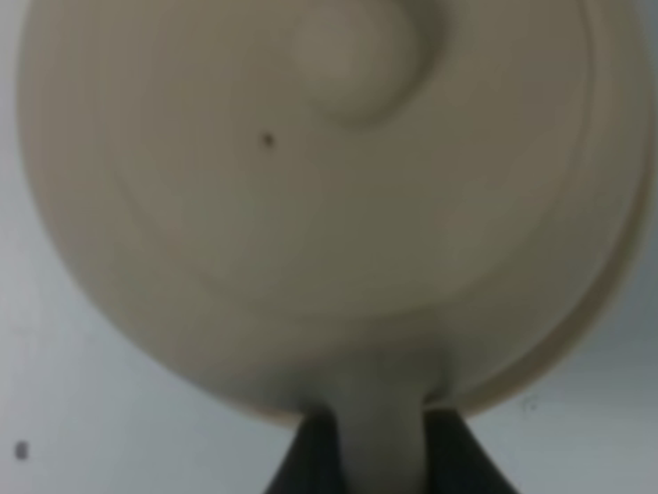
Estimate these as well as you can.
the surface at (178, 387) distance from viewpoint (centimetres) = 18.2
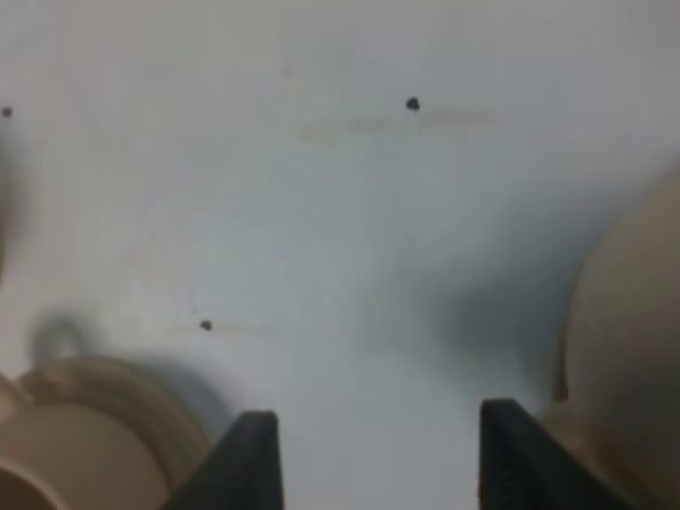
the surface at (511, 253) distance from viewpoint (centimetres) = 17.2
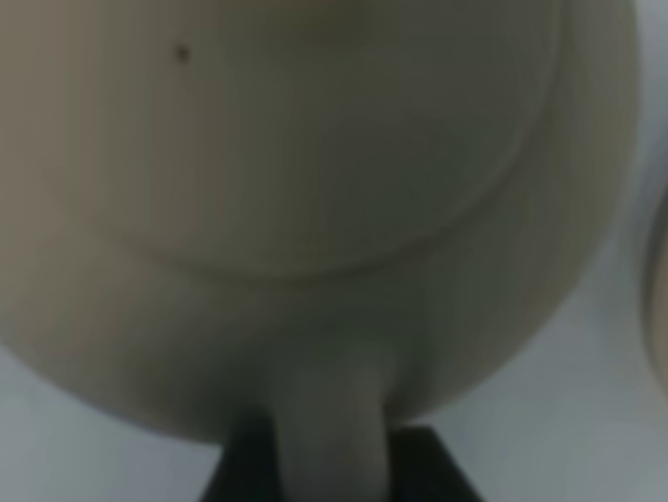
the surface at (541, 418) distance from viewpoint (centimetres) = 30.5
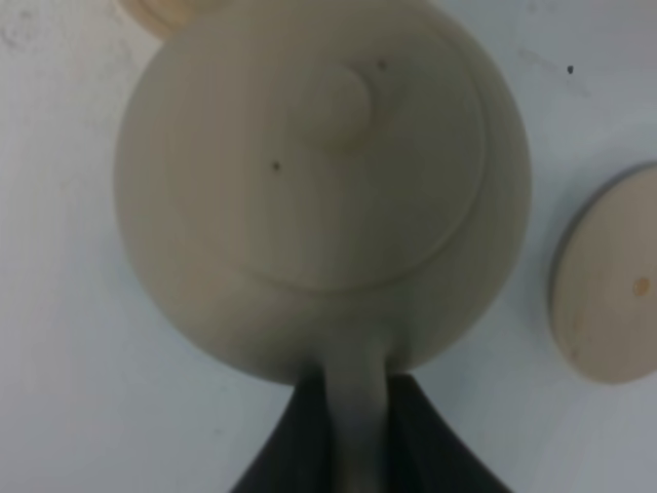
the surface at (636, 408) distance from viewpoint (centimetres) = 34.3
